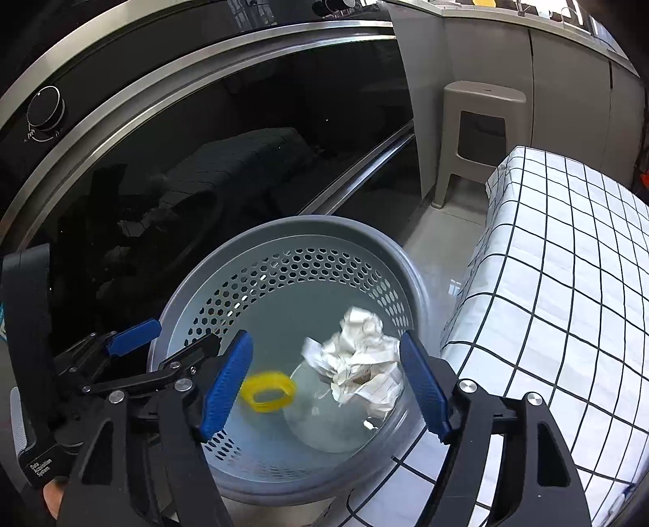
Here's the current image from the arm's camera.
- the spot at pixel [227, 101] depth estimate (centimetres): 23
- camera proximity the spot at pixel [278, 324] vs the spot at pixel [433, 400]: spot at pixel [433, 400]
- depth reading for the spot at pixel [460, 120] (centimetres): 58
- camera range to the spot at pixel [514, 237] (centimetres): 19
